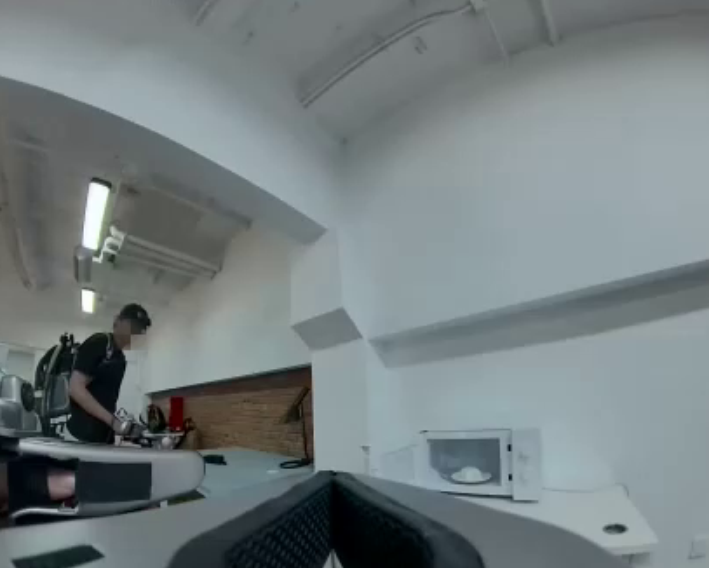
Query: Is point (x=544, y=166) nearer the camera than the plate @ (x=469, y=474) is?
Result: no
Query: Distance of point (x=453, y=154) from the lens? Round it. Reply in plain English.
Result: 5 ft or so.
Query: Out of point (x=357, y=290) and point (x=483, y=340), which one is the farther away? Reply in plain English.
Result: Point (x=357, y=290).
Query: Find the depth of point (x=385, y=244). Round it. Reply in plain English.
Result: Depth: 5 ft.
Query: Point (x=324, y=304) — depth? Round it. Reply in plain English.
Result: 5 ft, roughly.
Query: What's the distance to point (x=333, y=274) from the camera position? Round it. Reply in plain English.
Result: 5 ft from the camera.
